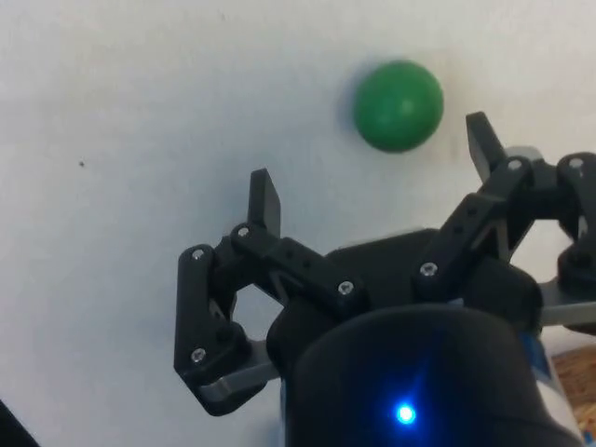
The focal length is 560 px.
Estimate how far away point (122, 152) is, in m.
0.330
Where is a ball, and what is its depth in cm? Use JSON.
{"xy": [398, 104], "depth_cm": 26.1}
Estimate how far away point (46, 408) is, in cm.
48.3
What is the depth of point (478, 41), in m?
0.282
